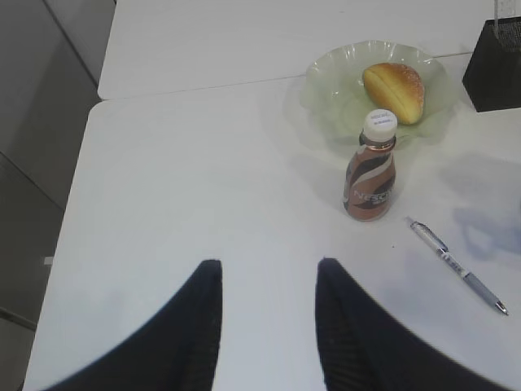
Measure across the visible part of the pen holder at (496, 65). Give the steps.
Physical size ≈ 12.5 cm
Edges: (491, 19), (491, 110)
Apparent size = 110 - 19 = 91 px
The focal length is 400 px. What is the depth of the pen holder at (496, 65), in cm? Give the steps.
Distance from the camera = focal length · physical size / apparent size = 400 · 12.5 / 91 = 54.9 cm
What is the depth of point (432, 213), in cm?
51.3
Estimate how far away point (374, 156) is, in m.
0.421
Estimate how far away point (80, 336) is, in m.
0.477
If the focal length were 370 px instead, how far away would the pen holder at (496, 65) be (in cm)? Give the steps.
Distance from the camera = focal length · physical size / apparent size = 370 · 12.5 / 91 = 50.8 cm
